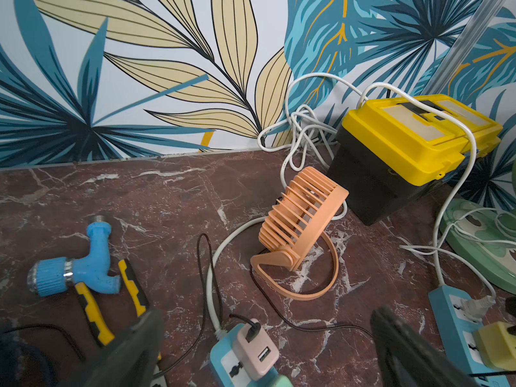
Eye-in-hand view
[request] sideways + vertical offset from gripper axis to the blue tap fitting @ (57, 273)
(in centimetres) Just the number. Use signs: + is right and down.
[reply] [-23.3, 9.6]
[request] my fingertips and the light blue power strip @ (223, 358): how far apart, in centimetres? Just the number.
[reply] 18.1
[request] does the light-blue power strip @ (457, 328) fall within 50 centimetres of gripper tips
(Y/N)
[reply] Y
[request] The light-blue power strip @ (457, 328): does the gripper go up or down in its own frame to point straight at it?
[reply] down
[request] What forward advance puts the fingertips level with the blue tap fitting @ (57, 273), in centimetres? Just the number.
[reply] 11.6
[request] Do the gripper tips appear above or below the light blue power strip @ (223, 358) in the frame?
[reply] above
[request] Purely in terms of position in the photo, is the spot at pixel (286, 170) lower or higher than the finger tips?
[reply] higher
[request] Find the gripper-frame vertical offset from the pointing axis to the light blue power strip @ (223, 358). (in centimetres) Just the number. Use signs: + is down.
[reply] 16.1
